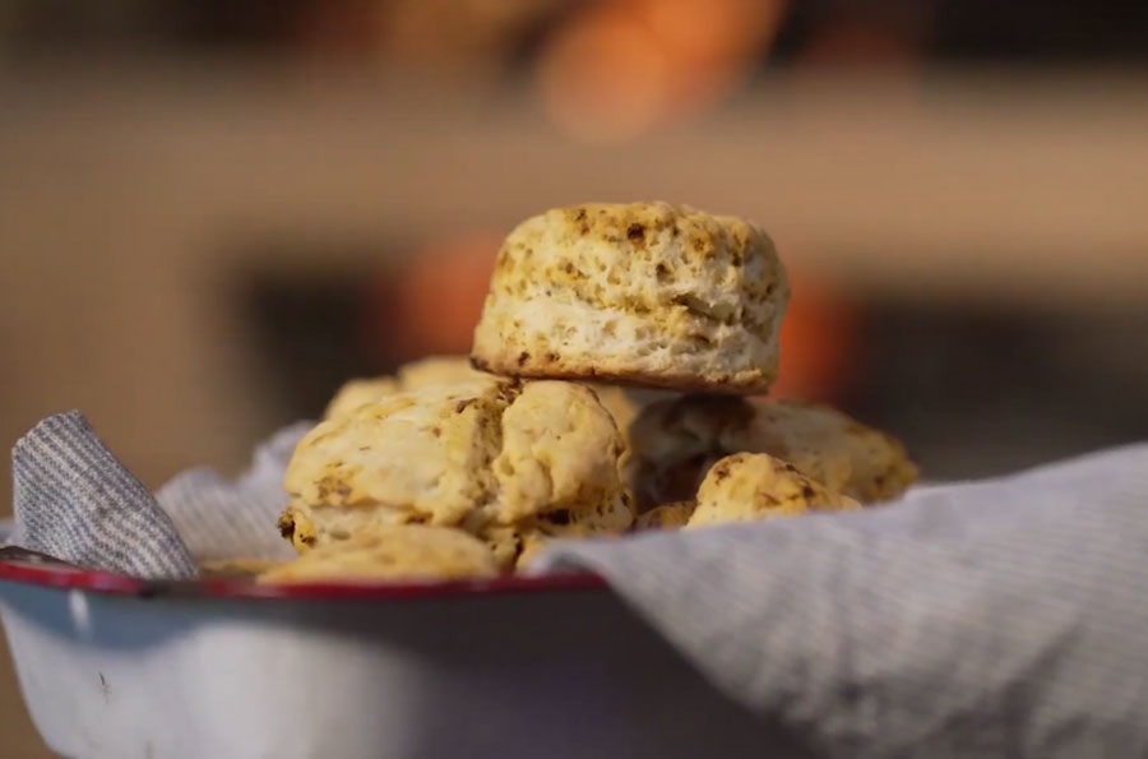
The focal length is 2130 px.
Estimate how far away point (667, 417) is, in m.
0.496
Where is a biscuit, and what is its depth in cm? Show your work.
Position in the image: (461, 464)
Endpoints: (285, 477), (619, 454)
Apparent size = sqrt((619 - 285)**2 + (477 - 454)**2) = 335 px
True size ~ 6.7 cm
Depth = focal length * true size / apparent size = 2130 * 6.7 / 335 = 42.6 cm
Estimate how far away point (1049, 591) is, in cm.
37.5
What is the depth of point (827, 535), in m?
0.375
